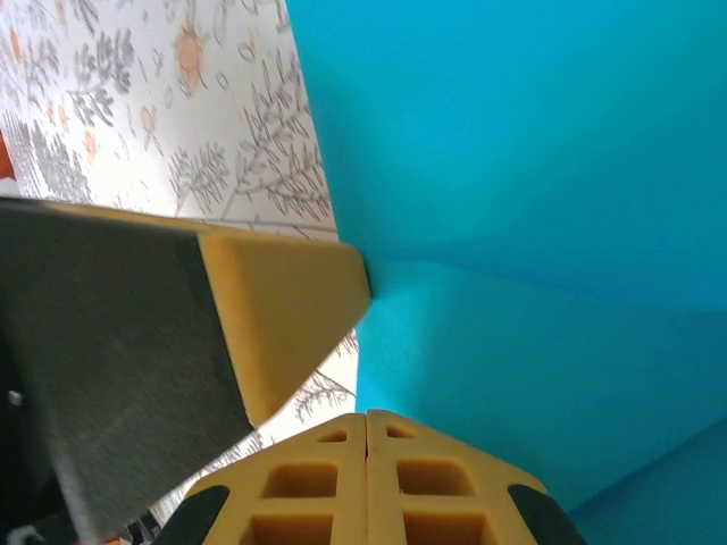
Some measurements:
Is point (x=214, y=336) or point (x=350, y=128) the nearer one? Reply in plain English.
Going with point (x=214, y=336).

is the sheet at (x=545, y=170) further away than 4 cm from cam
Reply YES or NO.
YES

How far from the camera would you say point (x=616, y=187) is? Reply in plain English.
Approximately 6.2 cm.

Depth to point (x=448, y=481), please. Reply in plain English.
Around 7.3 cm.

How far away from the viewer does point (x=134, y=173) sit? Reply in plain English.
I'd estimate 20.2 cm.

